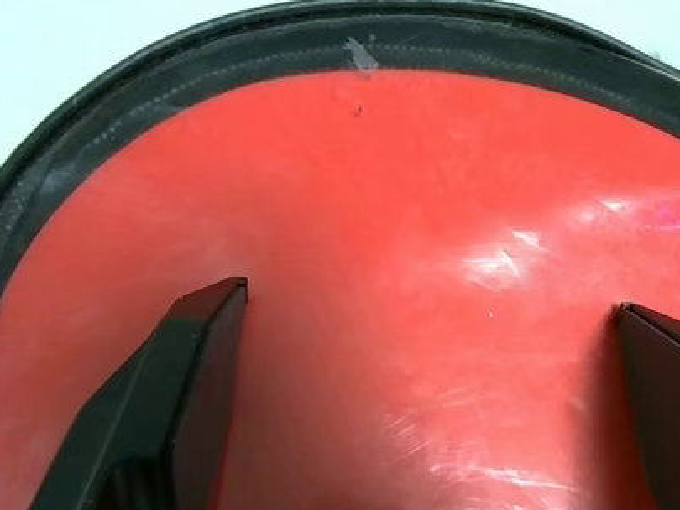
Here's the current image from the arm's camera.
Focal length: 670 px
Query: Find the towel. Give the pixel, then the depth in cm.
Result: I don't see the towel anywhere in the frame.
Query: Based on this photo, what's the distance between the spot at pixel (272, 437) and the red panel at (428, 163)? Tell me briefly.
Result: Around 7 cm, point to point.
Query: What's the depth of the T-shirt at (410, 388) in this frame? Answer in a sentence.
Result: I'd need a view that shows the T-shirt, and this one doesn't.
